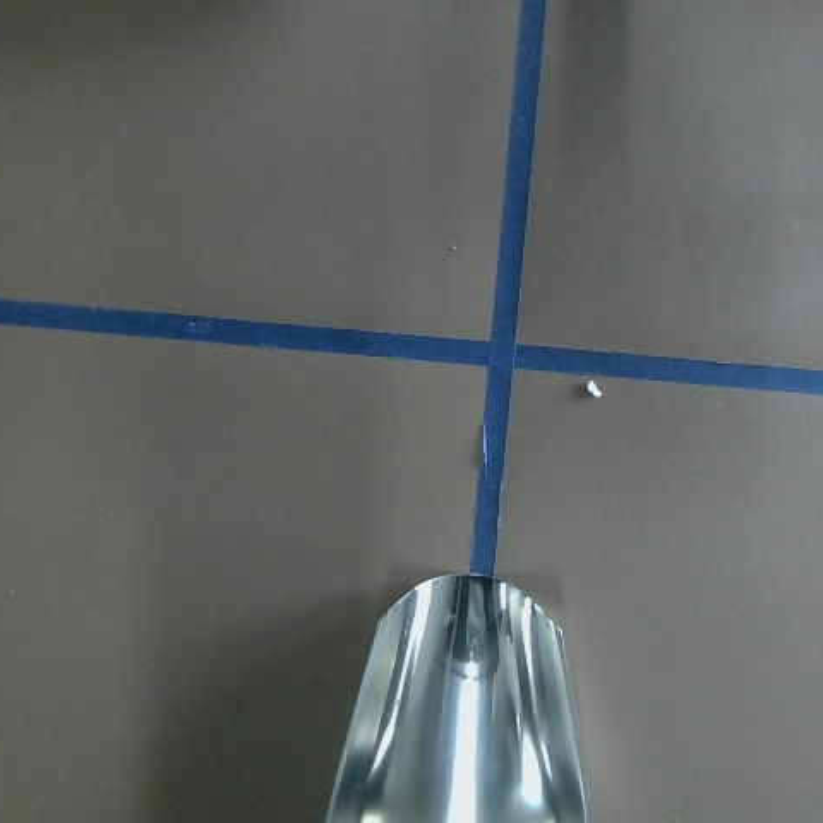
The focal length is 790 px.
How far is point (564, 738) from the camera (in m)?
0.308
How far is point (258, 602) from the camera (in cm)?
31.6
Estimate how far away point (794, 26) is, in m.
0.321
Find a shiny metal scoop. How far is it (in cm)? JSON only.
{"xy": [462, 727], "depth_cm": 29.8}
